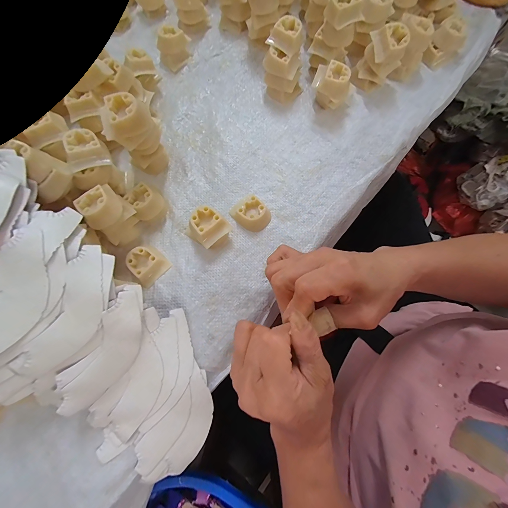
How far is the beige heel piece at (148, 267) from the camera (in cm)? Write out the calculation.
Endpoints: (132, 248), (159, 277)
Physical span ≈ 4.6 cm
Span in the image = √((159 − 132)² + (277 − 248)²) = 40 px
Focal length ≈ 240 px
Distance from the camera = focal length × physical span ÷ span in the image = 240 × 4.6 ÷ 40 = 27.6 cm
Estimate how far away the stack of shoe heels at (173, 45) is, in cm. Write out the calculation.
Endpoints: (173, 26), (173, 72)
Physical span ≈ 6.7 cm
Span in the image = 72 − 26 = 46 px
Distance from the camera = focal length × physical span ÷ span in the image = 240 × 6.7 ÷ 46 = 35.0 cm
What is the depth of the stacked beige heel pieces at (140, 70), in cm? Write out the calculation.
Endpoints: (127, 52), (156, 87)
Physical span ≈ 6.3 cm
Span in the image = √((156 − 127)² + (87 − 52)²) = 45 px
Distance from the camera = focal length × physical span ÷ span in the image = 240 × 6.3 ÷ 45 = 33.6 cm
